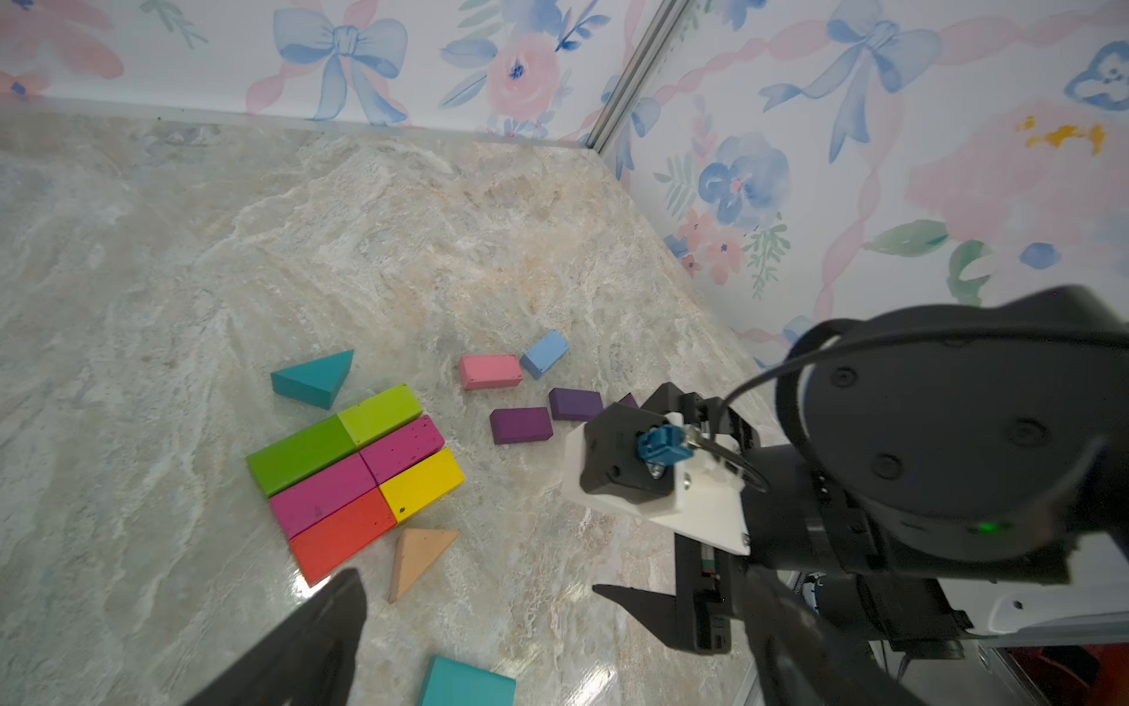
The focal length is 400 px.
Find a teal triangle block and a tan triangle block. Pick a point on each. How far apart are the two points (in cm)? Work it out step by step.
Teal triangle block: at (311, 383), depth ≈ 29.2 cm
Tan triangle block: at (421, 545), depth ≈ 27.5 cm
Offset in the image plane ≈ 13.6 cm
Depth offset = 29.2 - 27.5 = 1.7 cm
Total distance = √(offset in the image plane² + depth offset²) = √(13.6² + 1.7²) = 13.7 cm
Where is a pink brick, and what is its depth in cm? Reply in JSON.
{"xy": [413, 442], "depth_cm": 32.1}
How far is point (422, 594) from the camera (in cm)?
28.6
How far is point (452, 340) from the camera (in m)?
0.407
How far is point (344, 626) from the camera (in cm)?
8.5
